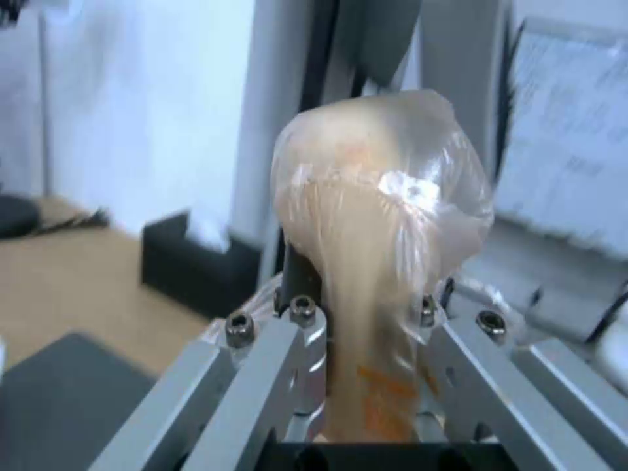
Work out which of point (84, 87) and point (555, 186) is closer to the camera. point (84, 87)
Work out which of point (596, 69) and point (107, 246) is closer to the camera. point (107, 246)
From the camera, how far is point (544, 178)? about 2.36 m
